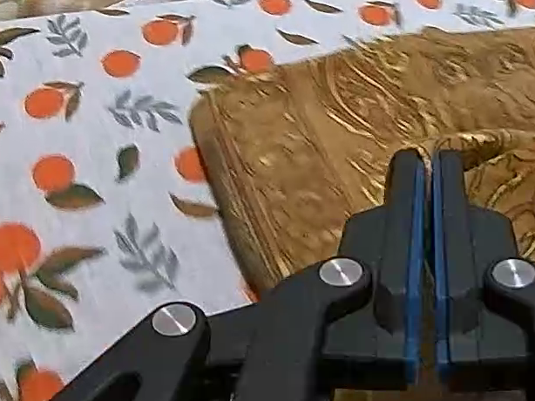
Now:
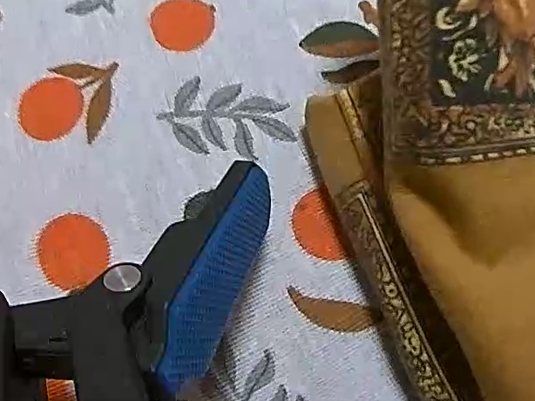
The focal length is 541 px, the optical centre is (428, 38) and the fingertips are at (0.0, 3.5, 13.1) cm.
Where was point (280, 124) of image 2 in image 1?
[173, 115]
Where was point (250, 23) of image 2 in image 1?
[159, 65]
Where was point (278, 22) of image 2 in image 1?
[175, 64]
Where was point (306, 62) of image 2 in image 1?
[190, 85]
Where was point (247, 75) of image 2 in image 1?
[156, 90]
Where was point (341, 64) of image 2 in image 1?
[212, 87]
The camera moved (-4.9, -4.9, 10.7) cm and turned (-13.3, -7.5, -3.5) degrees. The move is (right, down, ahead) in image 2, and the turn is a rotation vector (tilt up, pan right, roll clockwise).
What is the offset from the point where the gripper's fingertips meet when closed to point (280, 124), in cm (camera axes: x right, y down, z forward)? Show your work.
In image 1: (173, 115)
Lens distortion: noticeable, but triangulation still works here
With the camera's turn undone = (173, 115) rotated by (13.3, 7.5, 3.5) degrees = (255, -25)
Parallax in y = -25 - 124 = -149 px
Pixels from centre = -25 - 38 = -63 px
Depth = (focal length · move down - pixels from centre · move ahead) / parallax = (541 · (-4.9) - (-63) · 10.7) / (-149) = (-2650.9 - (-674.1)) / (-149) = -1976.8 / (-149) = 13.3 cm
Right of the camera ≈ -3.8 cm
Down from the camera ≈ 2.2 cm
Offset = (right, down, depth) - fingertips = (-3.8, 2.2, 13.3) - (0.0, 3.5, 13.1) = (-3.8, -1.3, 0.2) cm
Between the fingers? maybe
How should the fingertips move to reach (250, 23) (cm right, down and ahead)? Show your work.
In image 1: (159, 65)
Lens distortion: noticeable, but triangulation still works here
With the camera's turn undone = (159, 65) rotated by (13.3, 7.5, 3.5) degrees = (241, -74)
Parallax in y = -74 - 23 = -97 px
Pixels from centre = -74 - 38 = -112 px
Depth = (focal length · move down - pixels from centre · move ahead) / parallax = (541 · (-4.9) - (-112) · 10.7) / (-97) = (-2650.9 - (-1198.4)) / (-97) = -1452.5 / (-97) = 15.0 cm
Right of the camera ≈ -5.1 cm
Down from the camera ≈ -0.4 cm
Offset = (right, down, depth) - fingertips = (-5.1, -0.4, 15.0) - (0.0, 3.5, 13.1) = (-5.1, -3.9, 1.9) cm
Between the fingers? no
